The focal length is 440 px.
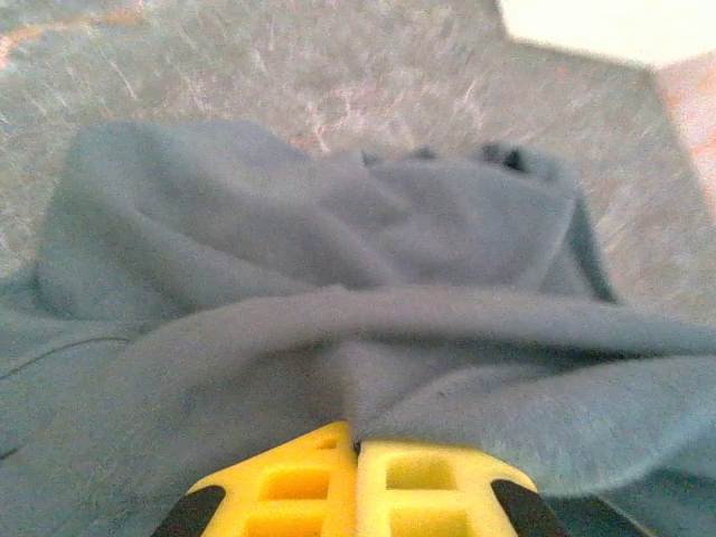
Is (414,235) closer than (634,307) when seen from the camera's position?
Yes

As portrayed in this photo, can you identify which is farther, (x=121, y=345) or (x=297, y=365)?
(x=121, y=345)

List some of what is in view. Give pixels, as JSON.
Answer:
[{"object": "inside-out t-shirt", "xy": [336, 336]}]

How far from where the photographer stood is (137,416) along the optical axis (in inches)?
4.71

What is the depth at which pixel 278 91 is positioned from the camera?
264 mm

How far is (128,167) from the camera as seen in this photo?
173mm

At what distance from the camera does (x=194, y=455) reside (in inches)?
4.84

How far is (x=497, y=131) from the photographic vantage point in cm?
35.7

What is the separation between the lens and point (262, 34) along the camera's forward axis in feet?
0.884

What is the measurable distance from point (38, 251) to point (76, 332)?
0.047 m

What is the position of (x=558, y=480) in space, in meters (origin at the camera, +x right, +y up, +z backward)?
(0.035, -0.036, -0.074)

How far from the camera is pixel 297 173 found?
200 millimetres

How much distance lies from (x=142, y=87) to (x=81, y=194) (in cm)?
8.5

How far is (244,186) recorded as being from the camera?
0.588 ft

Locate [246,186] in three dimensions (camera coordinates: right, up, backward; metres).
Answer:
(-0.043, 0.034, -0.180)

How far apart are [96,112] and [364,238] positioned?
0.468 ft

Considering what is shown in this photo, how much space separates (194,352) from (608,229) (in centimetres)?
39.3

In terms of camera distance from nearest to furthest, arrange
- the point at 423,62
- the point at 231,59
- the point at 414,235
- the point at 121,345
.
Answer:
the point at 121,345
the point at 414,235
the point at 231,59
the point at 423,62
